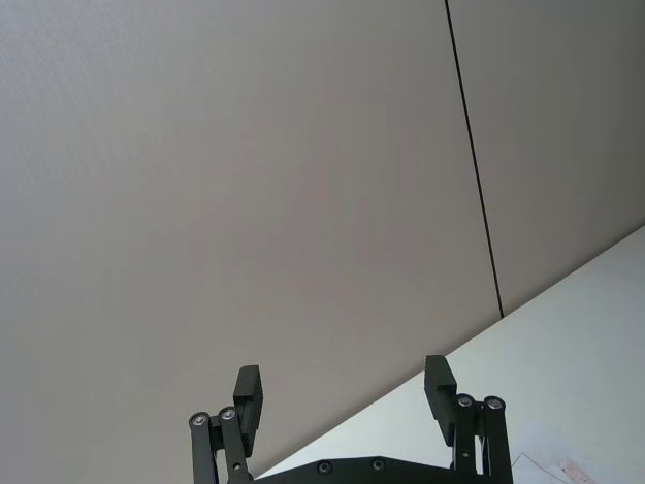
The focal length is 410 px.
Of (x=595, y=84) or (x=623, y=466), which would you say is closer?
(x=623, y=466)

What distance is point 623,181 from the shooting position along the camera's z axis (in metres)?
0.667

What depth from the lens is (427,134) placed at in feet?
1.538

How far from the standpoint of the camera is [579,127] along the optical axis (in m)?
0.593

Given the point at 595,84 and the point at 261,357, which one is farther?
the point at 595,84

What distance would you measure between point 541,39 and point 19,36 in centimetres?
57.1

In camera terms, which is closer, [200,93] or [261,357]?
[200,93]

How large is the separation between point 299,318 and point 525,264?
355mm

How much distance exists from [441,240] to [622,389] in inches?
9.08

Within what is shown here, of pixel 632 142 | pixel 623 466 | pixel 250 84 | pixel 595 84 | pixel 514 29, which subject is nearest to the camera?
pixel 623 466

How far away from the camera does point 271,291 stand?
1.342 feet

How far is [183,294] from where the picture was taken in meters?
0.370

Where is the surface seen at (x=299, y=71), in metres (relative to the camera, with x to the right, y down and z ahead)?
(-0.022, -0.163, 0.388)

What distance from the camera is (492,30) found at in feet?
1.610

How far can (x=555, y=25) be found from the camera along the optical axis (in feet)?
1.767

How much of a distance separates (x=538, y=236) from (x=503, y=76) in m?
0.230

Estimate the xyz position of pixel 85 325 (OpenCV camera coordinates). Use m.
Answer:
(-0.200, 0.070, 0.337)

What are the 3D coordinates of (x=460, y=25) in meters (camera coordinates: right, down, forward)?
(0.159, -0.250, 0.467)

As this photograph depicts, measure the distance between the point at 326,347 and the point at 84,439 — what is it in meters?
0.242

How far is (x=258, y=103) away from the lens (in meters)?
0.375

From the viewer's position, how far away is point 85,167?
320mm

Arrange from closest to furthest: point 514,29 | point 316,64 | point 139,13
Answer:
point 139,13 < point 316,64 < point 514,29

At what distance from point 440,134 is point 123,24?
0.338 meters
